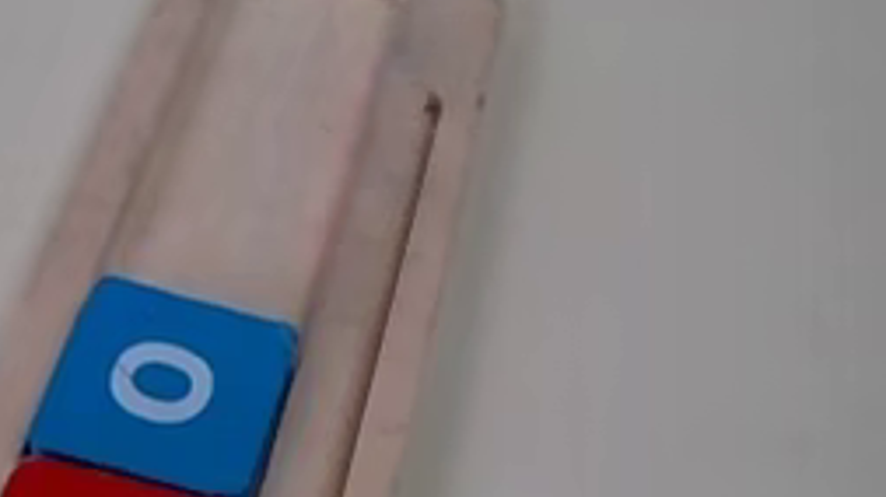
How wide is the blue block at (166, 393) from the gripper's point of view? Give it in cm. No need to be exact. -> 3
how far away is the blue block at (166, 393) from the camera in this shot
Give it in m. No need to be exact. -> 0.20
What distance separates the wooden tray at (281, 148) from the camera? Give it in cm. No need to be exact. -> 23
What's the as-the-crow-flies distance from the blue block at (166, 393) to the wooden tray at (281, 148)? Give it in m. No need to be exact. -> 0.05
